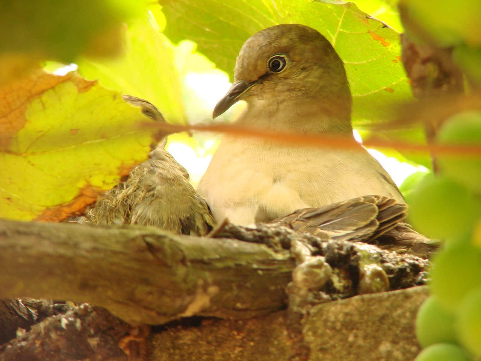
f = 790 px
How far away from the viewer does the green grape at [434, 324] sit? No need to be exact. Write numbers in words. twenty-three centimetres
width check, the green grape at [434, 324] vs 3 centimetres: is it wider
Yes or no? no
